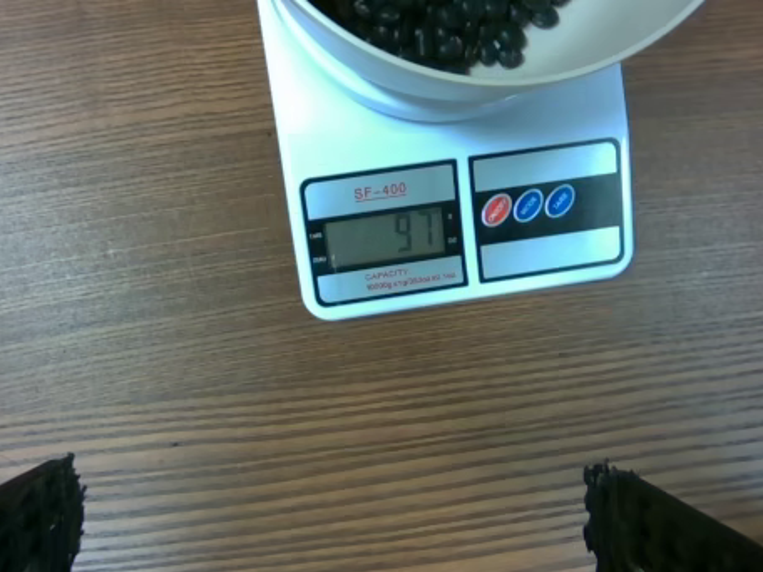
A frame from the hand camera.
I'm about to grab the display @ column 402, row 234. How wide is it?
about 20 millimeters
